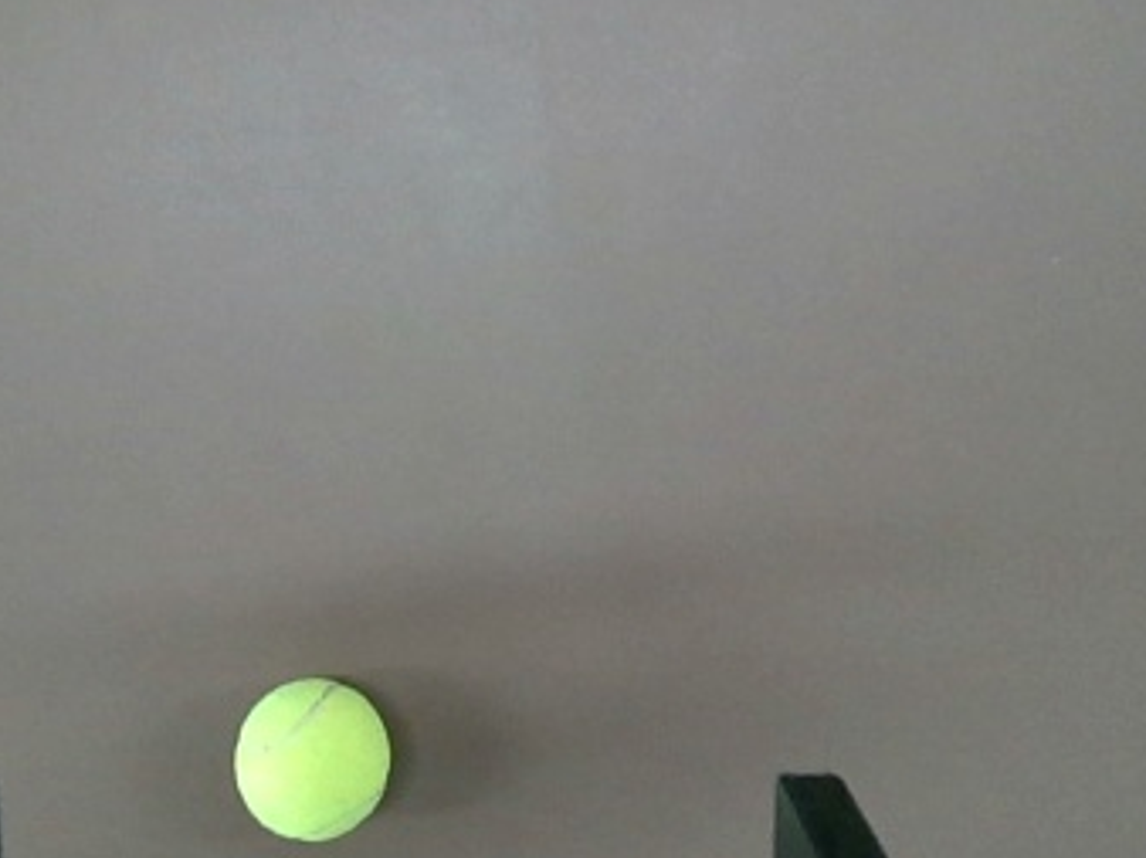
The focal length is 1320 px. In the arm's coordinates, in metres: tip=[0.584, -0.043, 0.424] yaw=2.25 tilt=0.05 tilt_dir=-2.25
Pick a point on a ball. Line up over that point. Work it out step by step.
Ball: at (313, 761)
Spot straight below the gripper: (465, 414)
Error right in the image ~ -0.065 m
Error up in the image ~ -0.141 m
Image right, in the arm's axes = (cos(yaw), sin(yaw)) = (cos(2.25), sin(2.25)) = (-0.628, 0.778)
Image up, in the arm's axes = (-sin(yaw), cos(yaw)) = (-0.778, -0.628)
Move = error right * image right + error up * image up = -0.065 * (-0.628, 0.778) + (-0.141) * (-0.778, -0.628) = (0.151, 0.038) m
Target = tip + move = (0.584, -0.043) + (0.151, 0.038) = (0.735, -0.005) m
Distance to move = sqrt(0.151**2 + 0.038**2) = 0.156 m
Lined up before the move (within 0.02 m)? 0.156 >= 0.02, so no
